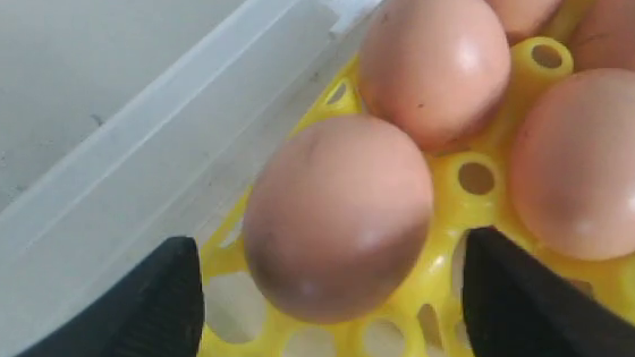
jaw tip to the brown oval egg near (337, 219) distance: 1.2 cm
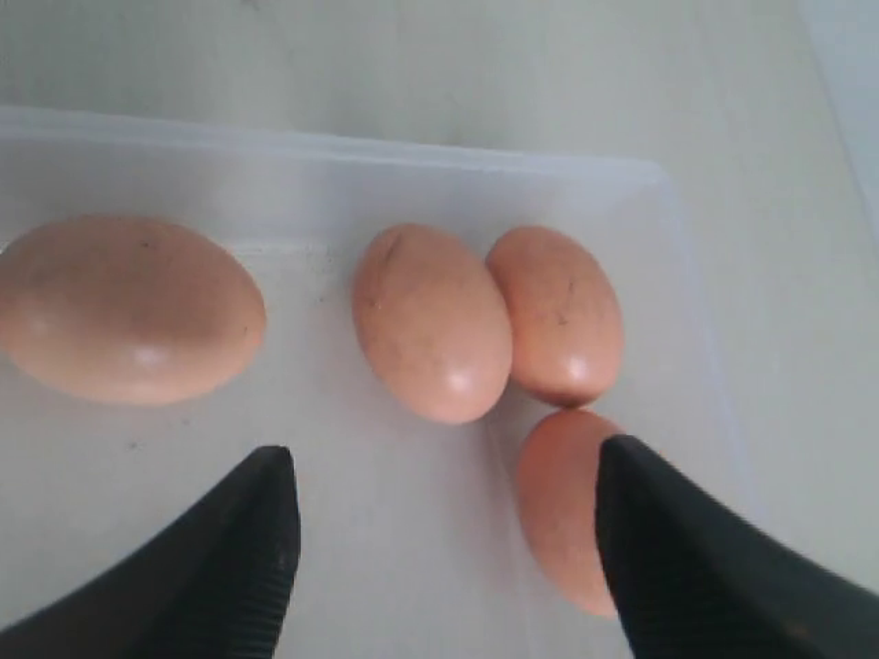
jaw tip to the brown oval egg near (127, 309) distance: 7.4 cm
